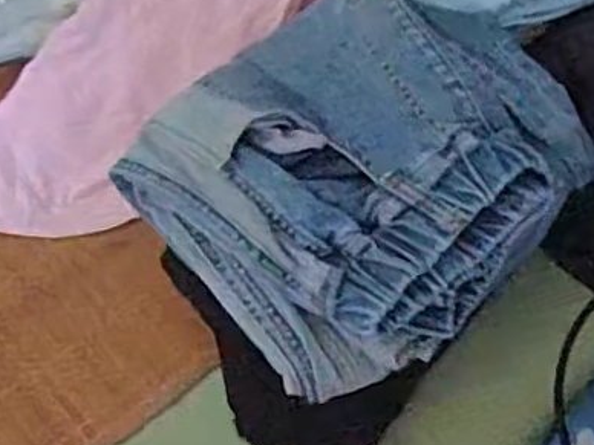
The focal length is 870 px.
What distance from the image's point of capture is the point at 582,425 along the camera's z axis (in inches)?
22.08

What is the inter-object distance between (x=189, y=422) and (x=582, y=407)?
264 mm

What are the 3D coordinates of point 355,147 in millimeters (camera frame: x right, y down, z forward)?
(35, -44, 512)

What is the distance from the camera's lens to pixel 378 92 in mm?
532

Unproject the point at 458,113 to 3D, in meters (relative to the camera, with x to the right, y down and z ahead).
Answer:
(0.099, -0.066, 0.524)

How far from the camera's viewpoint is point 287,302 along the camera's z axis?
0.493m

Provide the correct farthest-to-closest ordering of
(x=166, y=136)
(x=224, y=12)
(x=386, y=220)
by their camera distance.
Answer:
1. (x=224, y=12)
2. (x=166, y=136)
3. (x=386, y=220)

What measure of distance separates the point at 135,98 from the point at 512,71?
0.299 m

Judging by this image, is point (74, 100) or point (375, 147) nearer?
point (375, 147)

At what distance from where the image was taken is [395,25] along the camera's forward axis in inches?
22.20

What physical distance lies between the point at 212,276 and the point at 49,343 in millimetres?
174

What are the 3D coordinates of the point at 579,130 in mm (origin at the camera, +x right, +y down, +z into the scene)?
(178, -58, 536)

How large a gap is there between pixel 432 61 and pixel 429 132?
6.5cm

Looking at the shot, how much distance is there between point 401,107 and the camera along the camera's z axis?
20.65 inches

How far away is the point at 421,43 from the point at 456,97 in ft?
0.159

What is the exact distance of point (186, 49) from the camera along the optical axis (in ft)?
2.274

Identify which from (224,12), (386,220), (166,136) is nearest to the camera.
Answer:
(386,220)

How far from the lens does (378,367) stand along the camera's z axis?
0.501 metres

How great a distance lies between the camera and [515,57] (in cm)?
56.9

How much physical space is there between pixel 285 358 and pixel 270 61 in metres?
0.189

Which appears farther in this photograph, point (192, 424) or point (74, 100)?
point (74, 100)

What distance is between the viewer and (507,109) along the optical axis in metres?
0.535
